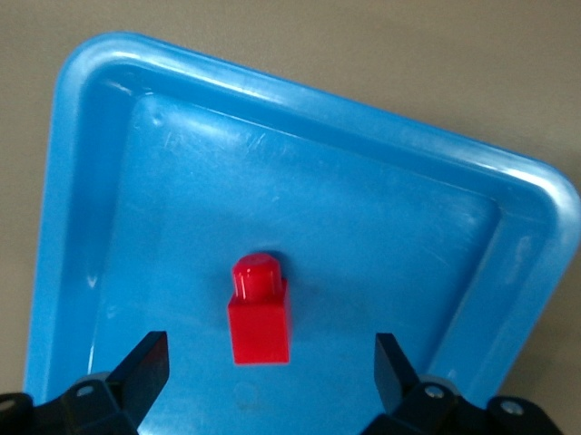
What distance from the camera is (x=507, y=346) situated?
18.8 centimetres

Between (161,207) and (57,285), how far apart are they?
6.8 centimetres

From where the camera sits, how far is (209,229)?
0.671 ft

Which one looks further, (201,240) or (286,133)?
(201,240)

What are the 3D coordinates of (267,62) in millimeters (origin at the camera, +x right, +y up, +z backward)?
(-13, 82, -180)

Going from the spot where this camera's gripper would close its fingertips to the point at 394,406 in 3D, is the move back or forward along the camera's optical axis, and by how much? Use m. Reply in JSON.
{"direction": "back", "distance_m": 0.047}

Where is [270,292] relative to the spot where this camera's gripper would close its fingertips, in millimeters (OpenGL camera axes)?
(-2, 24, -23)

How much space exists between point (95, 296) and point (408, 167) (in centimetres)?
19.9

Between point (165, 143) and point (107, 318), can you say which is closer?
point (165, 143)

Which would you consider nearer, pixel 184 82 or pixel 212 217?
pixel 184 82

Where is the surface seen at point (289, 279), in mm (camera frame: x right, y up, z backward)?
(-3, -35, -212)

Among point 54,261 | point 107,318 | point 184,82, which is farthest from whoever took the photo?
point 107,318

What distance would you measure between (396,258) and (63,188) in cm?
18.1

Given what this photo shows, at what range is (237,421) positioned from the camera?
241mm

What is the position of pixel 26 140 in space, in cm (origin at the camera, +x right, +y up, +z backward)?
(-15.1, 4.6, -19.7)

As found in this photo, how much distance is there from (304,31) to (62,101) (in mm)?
119

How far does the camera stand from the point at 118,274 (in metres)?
0.21

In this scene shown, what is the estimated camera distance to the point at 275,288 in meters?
0.19

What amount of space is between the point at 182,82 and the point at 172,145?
0.04m

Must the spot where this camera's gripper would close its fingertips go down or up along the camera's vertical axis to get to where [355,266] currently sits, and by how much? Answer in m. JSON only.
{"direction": "up", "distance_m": 0.035}

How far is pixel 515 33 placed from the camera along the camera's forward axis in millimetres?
171

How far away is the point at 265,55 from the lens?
7.06 inches

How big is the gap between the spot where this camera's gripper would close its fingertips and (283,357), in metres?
0.03

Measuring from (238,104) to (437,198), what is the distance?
116mm

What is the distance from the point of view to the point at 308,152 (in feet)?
0.62

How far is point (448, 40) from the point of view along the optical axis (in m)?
0.17

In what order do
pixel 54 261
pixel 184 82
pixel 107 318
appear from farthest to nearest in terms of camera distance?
1. pixel 107 318
2. pixel 54 261
3. pixel 184 82
